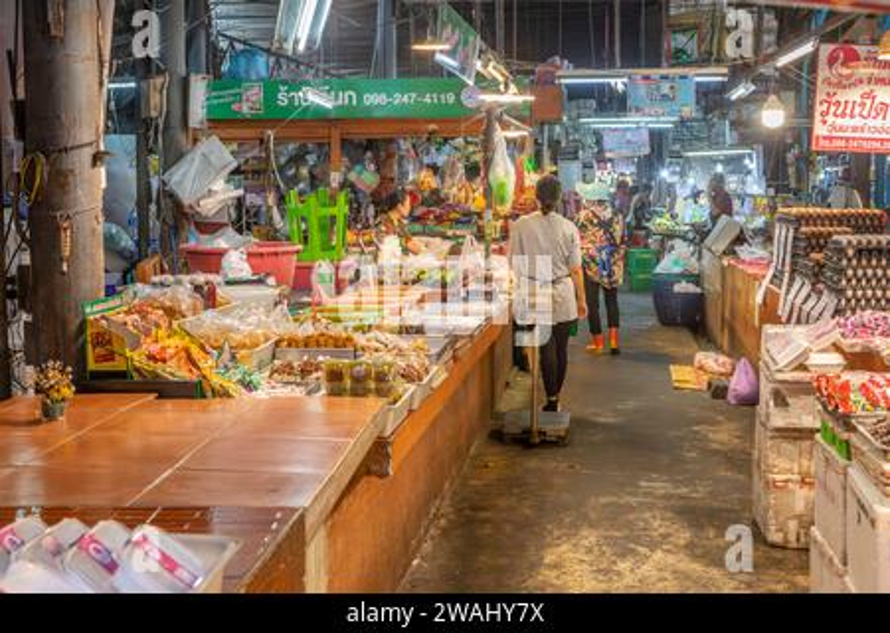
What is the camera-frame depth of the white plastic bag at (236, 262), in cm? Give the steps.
Edge pixels: (220, 269), (252, 269)
Actual size across the line of sight ≈ 23.8 cm
Apparent size = 252 − 220 = 32 px
Focal length ≈ 1090 px
Depth = focal length × actual size / apparent size = 1090 × 23.8 / 32 = 810.7 cm
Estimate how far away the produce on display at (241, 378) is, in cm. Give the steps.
Edge pixels: (220, 368), (262, 386)
Actual size across the line of sight ≈ 21.4 cm
Apparent size = √((262 − 220)² + (386 − 368)²) = 46 px
Depth = focal length × actual size / apparent size = 1090 × 21.4 / 46 = 507.1 cm
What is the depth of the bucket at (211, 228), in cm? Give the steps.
Edge pixels: (193, 226), (229, 226)
Actual size across the line of sight ≈ 29.9 cm
Apparent size = 229 − 193 = 36 px
Depth = focal length × actual size / apparent size = 1090 × 29.9 / 36 = 905.3 cm
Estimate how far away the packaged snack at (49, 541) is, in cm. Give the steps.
Edge pixels: (16, 559), (88, 527)
Actual size across the line of sight ≈ 14.5 cm
Apparent size = √((88 − 16)² + (559 − 527)²) = 79 px
Depth = focal length × actual size / apparent size = 1090 × 14.5 / 79 = 200.1 cm
